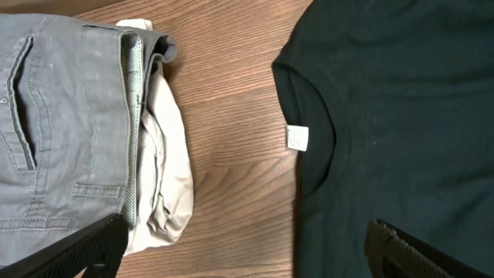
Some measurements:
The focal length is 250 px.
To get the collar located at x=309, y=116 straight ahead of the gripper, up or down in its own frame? Down.
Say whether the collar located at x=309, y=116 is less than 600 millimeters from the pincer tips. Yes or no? Yes.
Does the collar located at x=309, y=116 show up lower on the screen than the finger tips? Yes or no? No.
